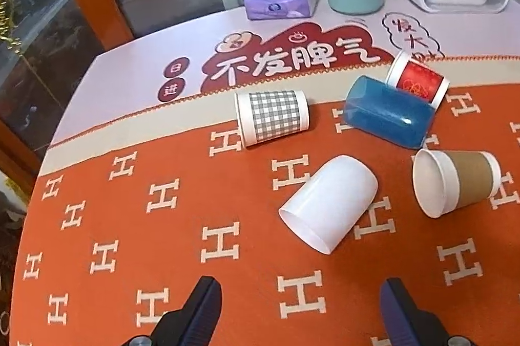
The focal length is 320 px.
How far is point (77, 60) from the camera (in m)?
1.36
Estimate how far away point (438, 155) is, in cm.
30.1
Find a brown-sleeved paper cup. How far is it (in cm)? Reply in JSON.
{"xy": [456, 181], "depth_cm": 29.0}
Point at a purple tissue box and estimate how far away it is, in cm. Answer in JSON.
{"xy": [282, 1], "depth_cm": 54.7}
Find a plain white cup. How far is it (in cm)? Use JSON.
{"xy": [329, 203], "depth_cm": 30.6}
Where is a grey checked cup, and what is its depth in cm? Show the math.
Position in the image: (272, 117)
Opposite edges: (237, 120), (308, 109)
Size in the image = sqrt((308 - 237)**2 + (120 - 109)**2) = 72 px
Actual size ~ 8.9 cm
Depth = focal length * actual size / size in the image = 320 * 8.9 / 72 = 39.6 cm
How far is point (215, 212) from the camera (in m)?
0.38
